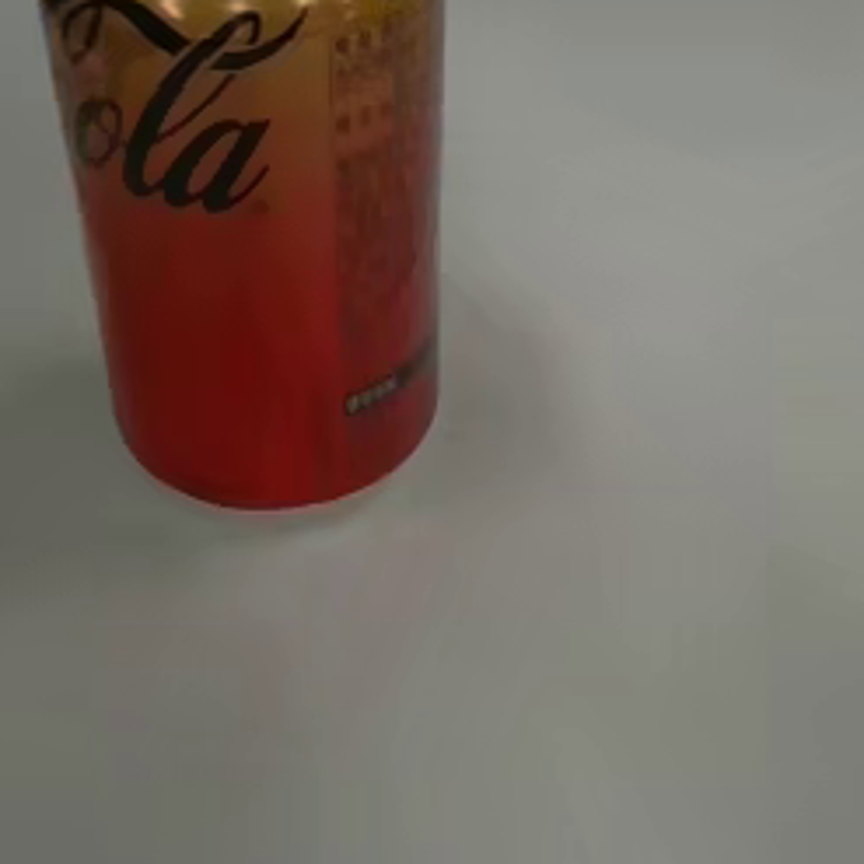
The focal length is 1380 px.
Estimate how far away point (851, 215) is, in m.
0.356
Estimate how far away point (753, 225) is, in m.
0.350
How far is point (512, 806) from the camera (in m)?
0.220
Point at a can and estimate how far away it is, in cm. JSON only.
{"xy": [243, 43], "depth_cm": 19.6}
